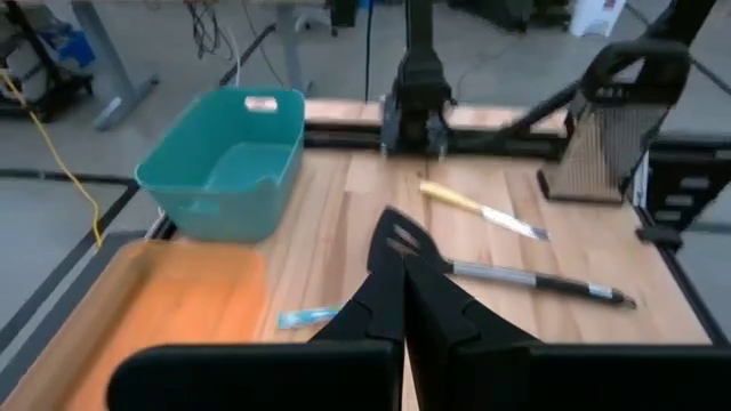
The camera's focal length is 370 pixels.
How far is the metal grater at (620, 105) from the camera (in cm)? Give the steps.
Actual size: about 24.3 cm
Opposite edges: (570, 198), (656, 41)
Apparent size = sqrt((656 - 570)^2 + (198 - 41)^2) = 179 px
Depth = focal length * actual size / apparent size = 370 * 24.3 / 179 = 50.2 cm
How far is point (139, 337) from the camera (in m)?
0.446
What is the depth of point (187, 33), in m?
3.509
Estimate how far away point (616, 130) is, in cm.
52.4
